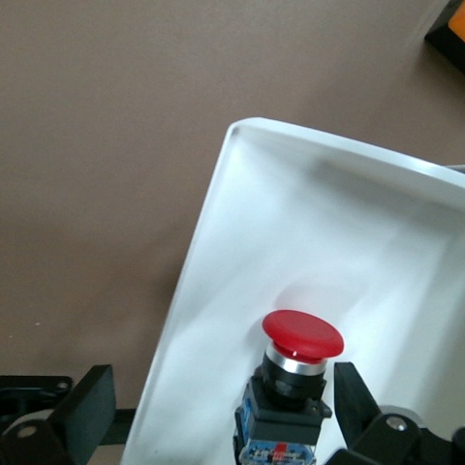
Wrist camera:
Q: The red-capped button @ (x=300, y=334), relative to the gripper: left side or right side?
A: Should be right.
